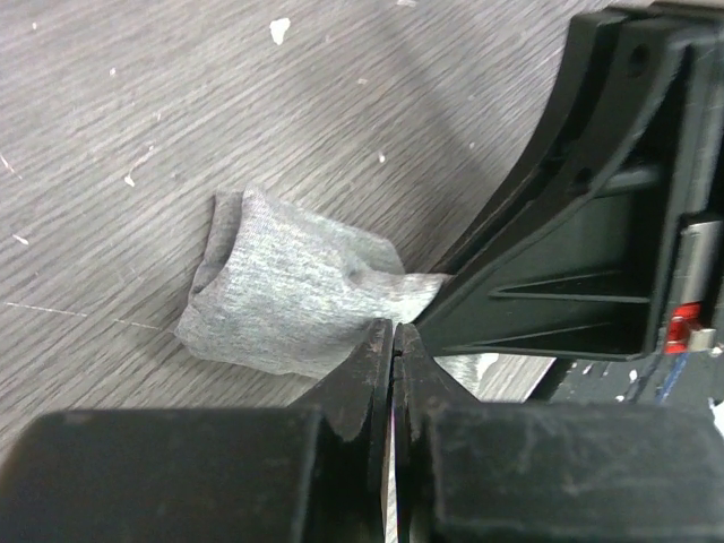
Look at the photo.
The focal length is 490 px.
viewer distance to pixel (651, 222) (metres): 0.13
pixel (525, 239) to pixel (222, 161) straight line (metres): 0.11
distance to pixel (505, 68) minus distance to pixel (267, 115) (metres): 0.05
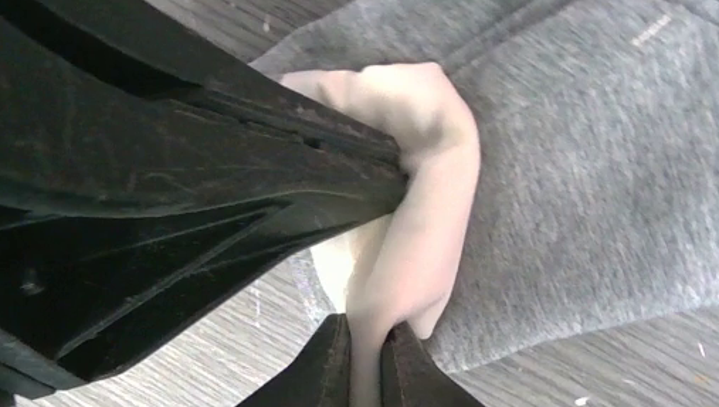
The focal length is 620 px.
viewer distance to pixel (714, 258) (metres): 0.13
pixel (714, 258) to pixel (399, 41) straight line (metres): 0.08
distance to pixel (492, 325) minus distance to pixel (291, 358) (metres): -0.03
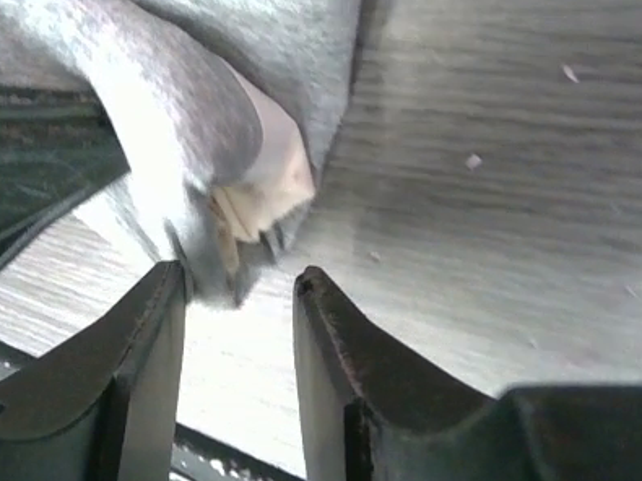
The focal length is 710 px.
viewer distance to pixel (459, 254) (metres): 0.14
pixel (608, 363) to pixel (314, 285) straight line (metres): 0.06
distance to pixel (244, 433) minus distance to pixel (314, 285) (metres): 0.09
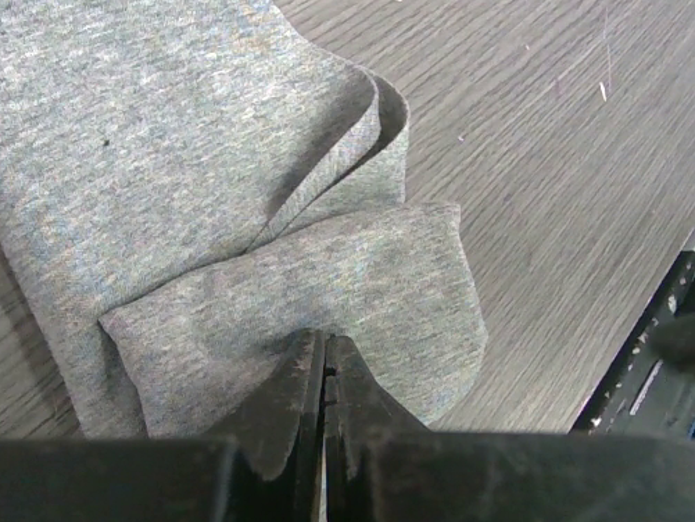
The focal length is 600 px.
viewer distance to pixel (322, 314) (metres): 0.15
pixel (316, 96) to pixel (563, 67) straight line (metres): 0.13
